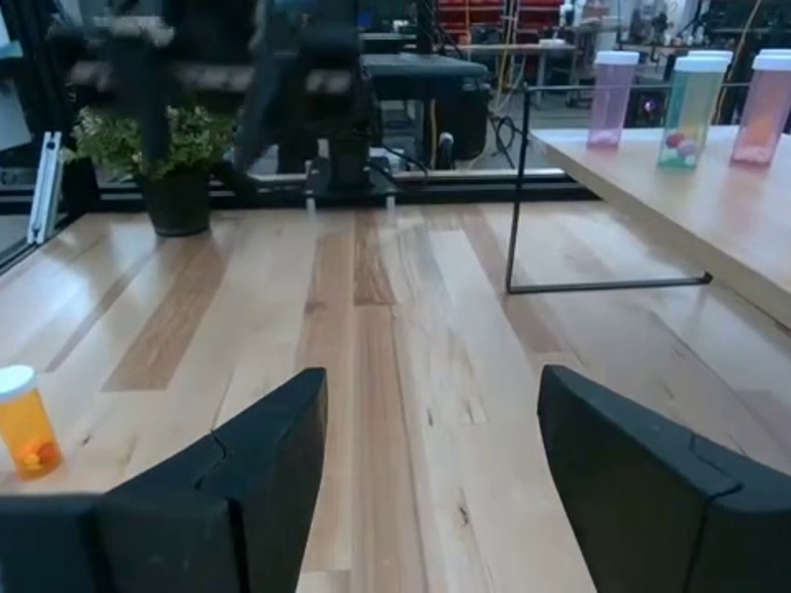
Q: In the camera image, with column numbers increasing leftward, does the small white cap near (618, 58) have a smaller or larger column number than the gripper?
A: Smaller.
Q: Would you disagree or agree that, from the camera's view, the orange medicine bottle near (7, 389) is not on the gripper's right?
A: Agree.
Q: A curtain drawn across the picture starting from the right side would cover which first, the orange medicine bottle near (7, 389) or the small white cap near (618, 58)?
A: The small white cap.
